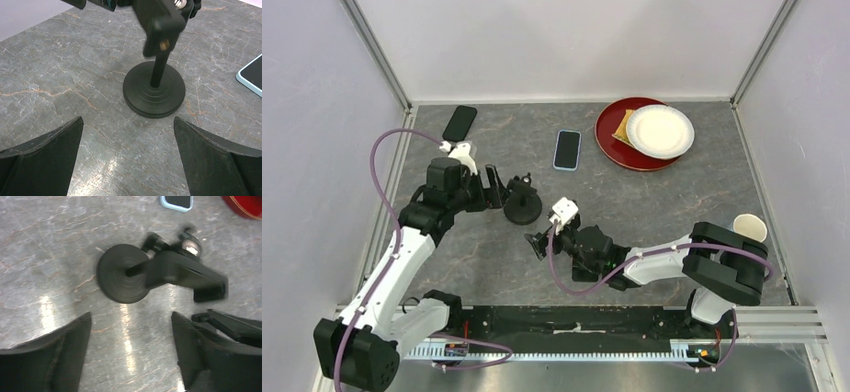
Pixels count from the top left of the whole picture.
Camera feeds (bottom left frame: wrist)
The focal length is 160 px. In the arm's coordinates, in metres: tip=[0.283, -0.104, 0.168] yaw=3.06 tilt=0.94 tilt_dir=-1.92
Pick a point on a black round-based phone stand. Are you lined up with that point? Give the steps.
Black round-based phone stand: at (123, 274)
Going straight down, the gripper lands at: (103, 306)
Error right in the image ≈ 0.031 m
Error up in the image ≈ 0.058 m
Image right, in the arm's axes = (cos(yaw), sin(yaw)) = (cos(3.06), sin(3.06)) = (-0.997, 0.082)
Image up, in the arm's axes = (-sin(yaw), cos(yaw)) = (-0.082, -0.997)
Move = error right × image right + error up × image up = 0.031 × (-0.997, 0.082) + 0.058 × (-0.082, -0.997) = (-0.036, -0.055) m
New position = tip + move = (0.283, -0.104) + (-0.036, -0.055) = (0.247, -0.159) m
Distance to move = √((-0.036)² + (-0.055)²) = 0.066 m
Lined up (within 0.02 m)? 0.066 ≥ 0.02, so no
